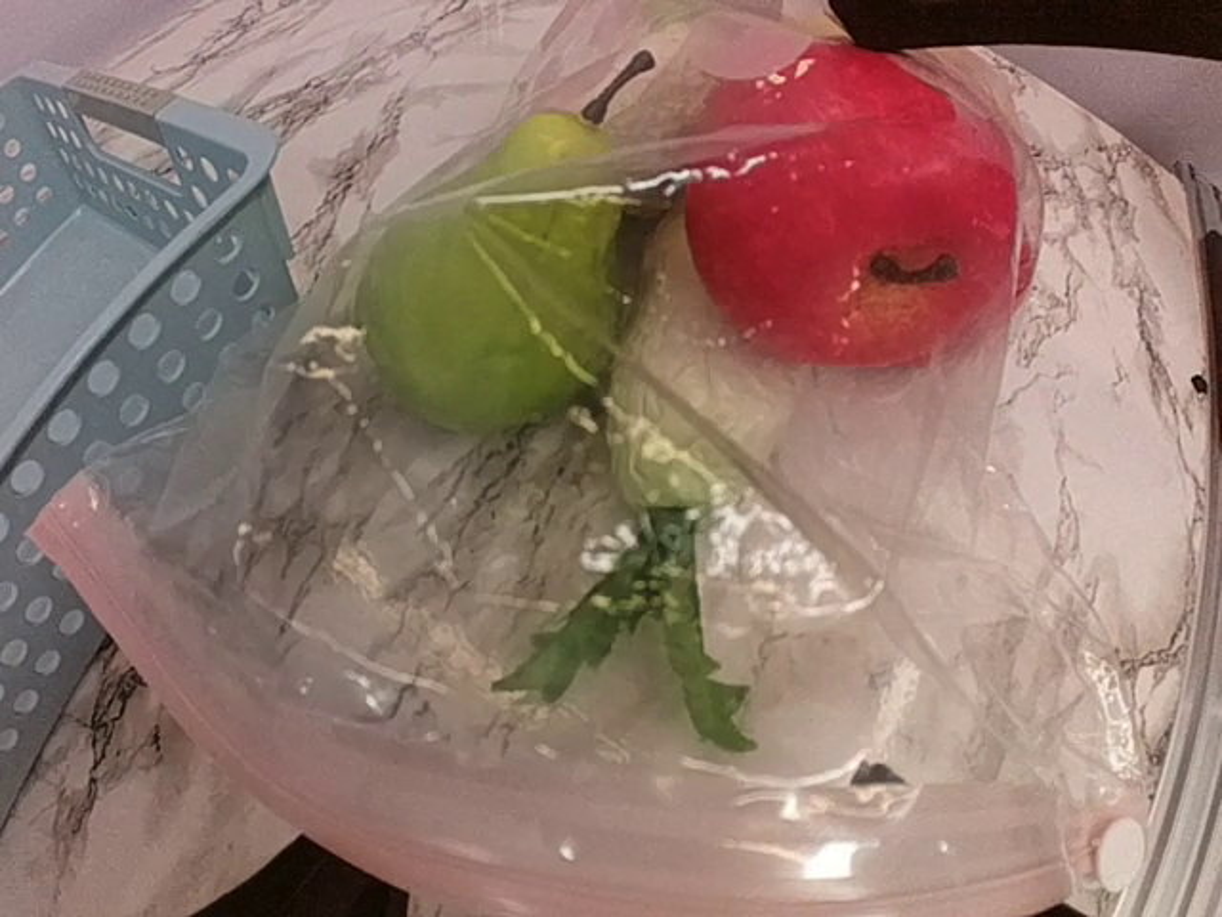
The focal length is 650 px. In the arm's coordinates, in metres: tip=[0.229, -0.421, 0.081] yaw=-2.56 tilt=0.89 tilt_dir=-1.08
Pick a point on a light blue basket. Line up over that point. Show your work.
Light blue basket: pixel (163, 281)
Spot straight below the gripper: (603, 794)
Offset right in the picture ≈ -0.105 m
Offset up in the picture ≈ 0.098 m
Picture right, in the arm's axes = (cos(yaw), sin(yaw)) = (cos(-2.56), sin(-2.56)) = (-0.836, -0.549)
Picture up, in the arm's axes = (-sin(yaw), cos(yaw)) = (0.549, -0.836)
Move = offset right · picture right + offset up · picture up = -0.105 · (-0.836, -0.549) + 0.098 · (0.549, -0.836) = (0.142, -0.024) m
Target = tip + move = (0.229, -0.421) + (0.142, -0.024) = (0.371, -0.445) m
Distance to move = √(0.142² + (-0.024)²) = 0.144 m
Already lined up (within 0.02 m)? 0.144 ≥ 0.02, so no
